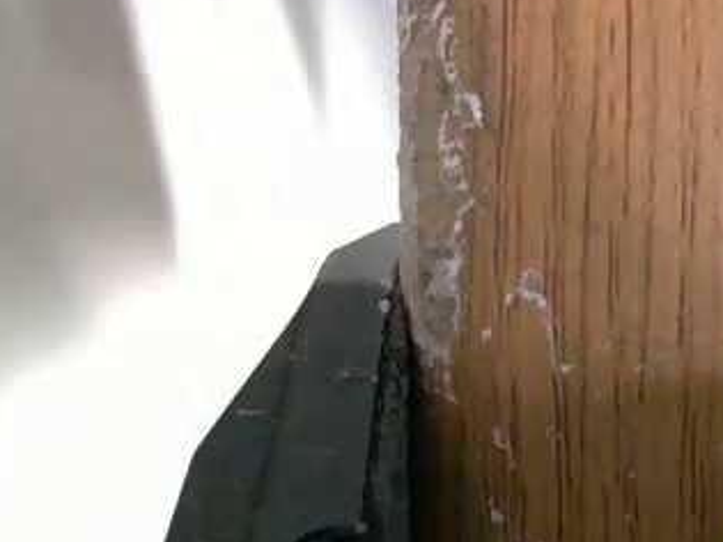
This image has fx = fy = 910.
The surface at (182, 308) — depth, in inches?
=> Approximately 6.5 in.
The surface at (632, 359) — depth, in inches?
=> Approximately 2.6 in.
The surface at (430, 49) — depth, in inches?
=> Approximately 2.6 in.
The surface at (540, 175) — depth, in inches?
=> Approximately 2.5 in.
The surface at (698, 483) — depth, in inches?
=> Approximately 2.6 in.
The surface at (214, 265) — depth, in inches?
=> Approximately 6.9 in.
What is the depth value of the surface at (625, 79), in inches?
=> Approximately 2.5 in.
